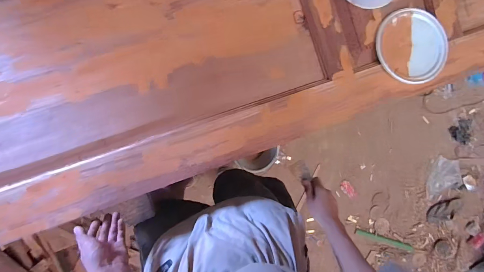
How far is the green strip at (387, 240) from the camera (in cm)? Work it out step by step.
Edges: (354, 231), (413, 249)
Actual size ≈ 36.9 cm
Size in pixels = sqrt((413 - 354)^2 + (249 - 231)^2) = 62 px
Focal length ≈ 270 px
Depth = focal length * actual size / size in pixels = 270 * 36.9 / 62 = 160.7 cm
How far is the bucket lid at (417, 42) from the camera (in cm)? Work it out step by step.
Edges: (411, 8), (412, 85)
Actual size ≈ 18.3 cm
Size in pixels = sqrt((412 - 411)^2 + (85 - 8)^2) = 77 px
Depth = focal length * actual size / size in pixels = 270 * 18.3 / 77 = 64.2 cm
